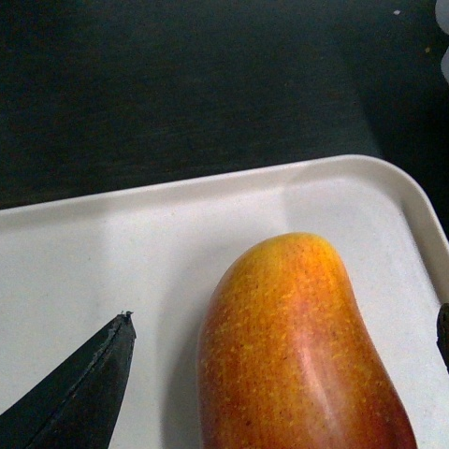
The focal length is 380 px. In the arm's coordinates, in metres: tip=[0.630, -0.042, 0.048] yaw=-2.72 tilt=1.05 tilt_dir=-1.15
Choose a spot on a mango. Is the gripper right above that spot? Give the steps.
Mango: pixel (301, 351)
Spot straight below the gripper: (280, 323)
Gap right in the picture ~ 0.005 m
Gap up in the picture ~ -0.008 m
Picture right, in the arm's axes = (cos(yaw), sin(yaw)) = (cos(-2.72), sin(-2.72)) = (-0.912, -0.409)
Picture up, in the arm's axes = (-sin(yaw), cos(yaw)) = (0.409, -0.912)
Move = gap right * picture right + gap up * picture up = 0.005 * (-0.912, -0.409) + (-0.008) * (0.409, -0.912) = (-0.008, 0.005) m
Goal = tip + move = (0.630, -0.042) + (-0.008, 0.005) = (0.622, -0.037) m
Length of the move = sqrt((-0.008)**2 + 0.005**2) = 0.009 m
Lined up (within 0.02 m)? 0.009 < 0.02, so yes
